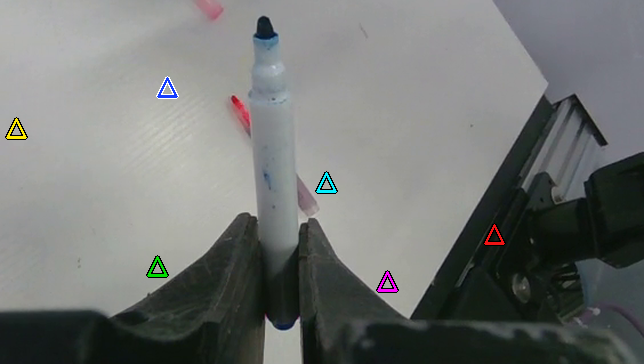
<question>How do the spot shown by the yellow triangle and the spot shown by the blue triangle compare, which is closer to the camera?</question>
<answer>the spot shown by the yellow triangle</answer>
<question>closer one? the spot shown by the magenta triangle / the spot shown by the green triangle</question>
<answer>the spot shown by the green triangle</answer>
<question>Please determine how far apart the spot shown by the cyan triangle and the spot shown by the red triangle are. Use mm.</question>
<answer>216 mm</answer>
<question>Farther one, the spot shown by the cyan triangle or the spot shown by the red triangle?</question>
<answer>the spot shown by the red triangle</answer>
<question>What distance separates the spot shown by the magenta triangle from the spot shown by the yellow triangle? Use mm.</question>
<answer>284 mm</answer>
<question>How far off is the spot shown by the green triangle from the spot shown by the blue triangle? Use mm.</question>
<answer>123 mm</answer>
